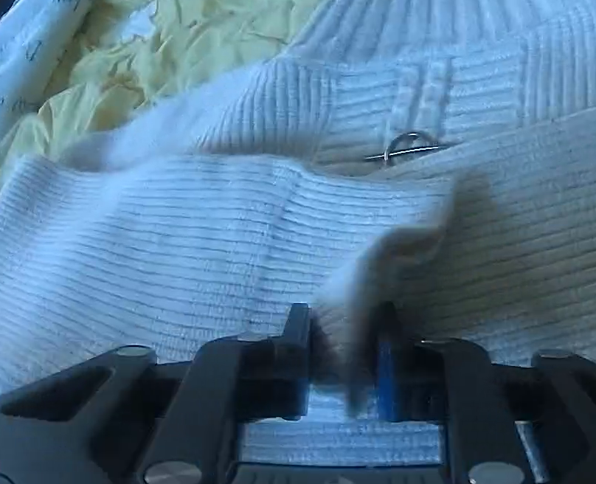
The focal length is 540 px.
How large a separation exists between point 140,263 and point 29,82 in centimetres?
36.7

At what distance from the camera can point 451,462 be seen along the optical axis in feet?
0.202

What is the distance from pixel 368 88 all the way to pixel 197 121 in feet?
0.352

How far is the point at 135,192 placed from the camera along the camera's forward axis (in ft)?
0.818

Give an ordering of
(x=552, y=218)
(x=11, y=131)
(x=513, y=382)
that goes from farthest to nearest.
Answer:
(x=11, y=131)
(x=552, y=218)
(x=513, y=382)

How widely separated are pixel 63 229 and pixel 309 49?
6.06 inches

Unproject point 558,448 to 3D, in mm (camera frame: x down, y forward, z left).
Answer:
(31, 69, -37)

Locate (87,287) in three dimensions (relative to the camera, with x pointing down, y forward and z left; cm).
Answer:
(2.2, 23.3, 9.4)

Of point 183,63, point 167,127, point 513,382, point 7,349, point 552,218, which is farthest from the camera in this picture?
point 183,63

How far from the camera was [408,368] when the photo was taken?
0.094m

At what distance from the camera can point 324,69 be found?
246mm

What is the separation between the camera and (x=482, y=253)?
0.497ft

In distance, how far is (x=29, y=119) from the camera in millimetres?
435

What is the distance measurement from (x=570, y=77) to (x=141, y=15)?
1.258 feet

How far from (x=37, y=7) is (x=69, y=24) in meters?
0.069

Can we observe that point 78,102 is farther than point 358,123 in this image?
Yes

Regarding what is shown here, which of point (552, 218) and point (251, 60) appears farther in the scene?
point (251, 60)

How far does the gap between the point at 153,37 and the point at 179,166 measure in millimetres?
218

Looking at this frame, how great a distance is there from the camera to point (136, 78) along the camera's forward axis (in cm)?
39.2

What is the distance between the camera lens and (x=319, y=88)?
0.805 ft

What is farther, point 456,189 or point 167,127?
point 167,127

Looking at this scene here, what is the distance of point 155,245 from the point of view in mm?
225

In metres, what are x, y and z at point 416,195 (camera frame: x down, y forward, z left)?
(-0.014, 0.165, -0.036)
